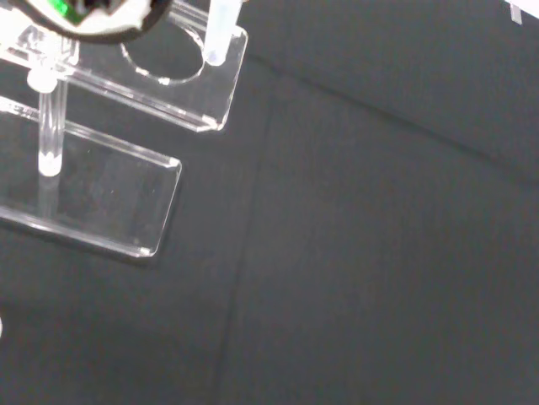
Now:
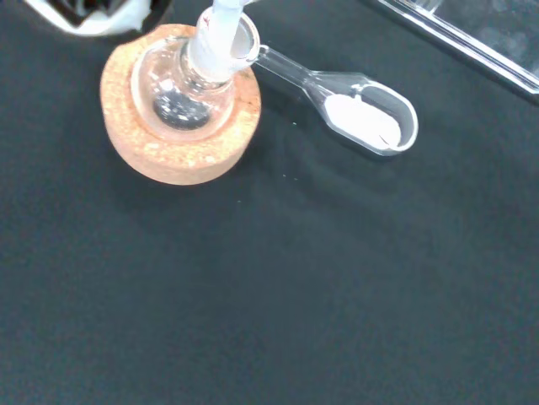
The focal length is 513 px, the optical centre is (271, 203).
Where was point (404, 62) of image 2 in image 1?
[0, 261]
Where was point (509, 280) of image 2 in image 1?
out of view
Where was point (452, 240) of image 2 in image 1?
out of view
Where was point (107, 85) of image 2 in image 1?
out of view
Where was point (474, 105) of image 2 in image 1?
[74, 284]
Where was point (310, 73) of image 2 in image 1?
out of view
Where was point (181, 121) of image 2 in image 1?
out of view
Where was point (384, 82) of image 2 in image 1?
out of view
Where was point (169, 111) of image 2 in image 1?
out of view
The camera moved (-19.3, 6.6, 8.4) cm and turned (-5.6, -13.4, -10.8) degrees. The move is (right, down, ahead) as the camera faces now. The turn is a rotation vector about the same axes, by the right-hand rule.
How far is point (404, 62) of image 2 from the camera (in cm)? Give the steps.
In image 1: (0, 261)
Lens distortion: small
Without the rotation = (0, 261) rotated by (5.6, 13.4, 10.8) degrees = (138, 171)
Shift in x = 138 − 404 = -266 px
Pixels from centre = 138 − 271 = -133 px
Depth = (focal length × move right − pixels from centre × move ahead) ÷ shift = (513 × (-19.3) − (-133) × 8.4) ÷ (-266) = (-9900.9 − (-1117.2)) ÷ (-266) = -8783.7 ÷ (-266) = 33.0 cm
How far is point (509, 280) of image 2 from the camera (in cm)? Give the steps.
In image 1: out of view, so can't triangulate
Estimated depth ≈ 31.3 cm
